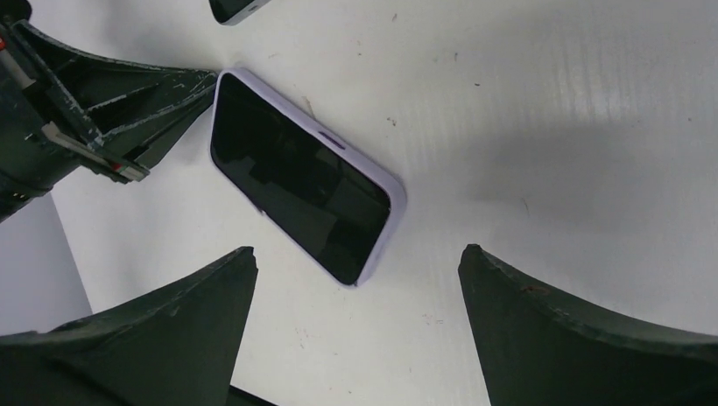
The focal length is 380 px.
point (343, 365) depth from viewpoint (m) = 0.26
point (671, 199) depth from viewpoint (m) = 0.13
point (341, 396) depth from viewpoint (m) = 0.27
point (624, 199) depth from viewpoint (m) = 0.14
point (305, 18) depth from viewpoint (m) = 0.21
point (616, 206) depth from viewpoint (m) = 0.14
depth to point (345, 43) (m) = 0.20
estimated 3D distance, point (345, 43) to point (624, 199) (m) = 0.14
